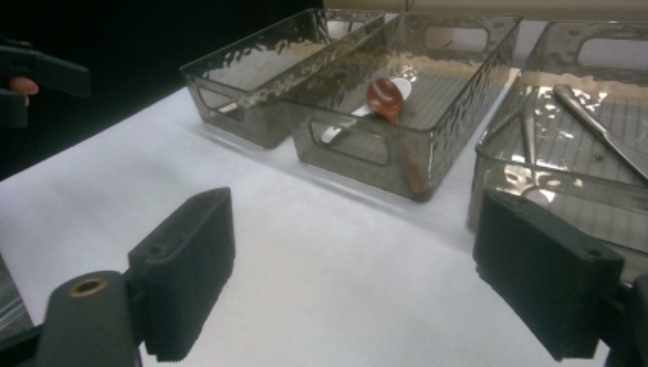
### From this vantage point, how far off is pixel (64, 257)?
0.319 metres

### Pixel (64, 257) is how far from pixel (179, 52)?
0.405 metres

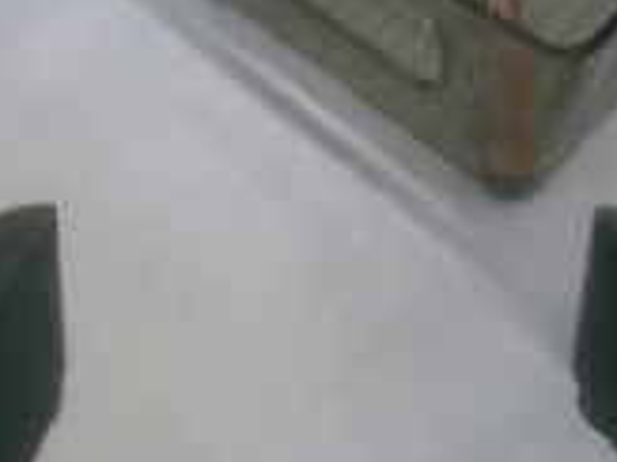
### From this vantage point, how far off is pixel (168, 327)?
0.254 metres

### Pixel (471, 460) is how far from pixel (17, 369)?
0.178 metres

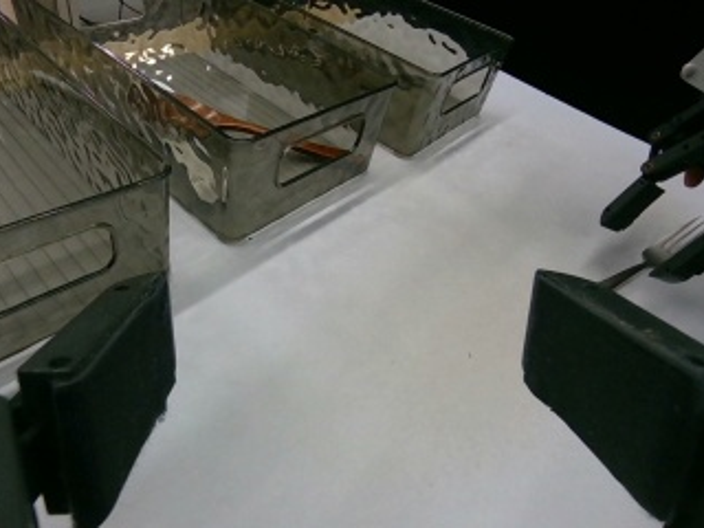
### From this vantage point, how far off is pixel (278, 221)?
0.321 metres

### Pixel (458, 203) is how far from pixel (372, 443)?
0.219 metres

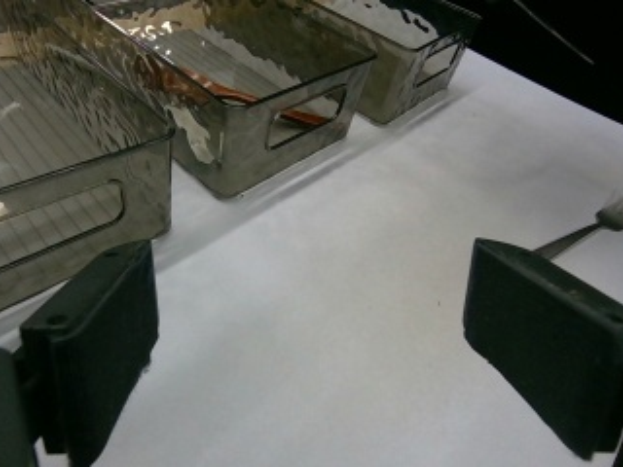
### From this vantage point, how far off is pixel (489, 222)?
0.346 metres

### Pixel (331, 141) is how far from pixel (489, 222)?
0.143 metres

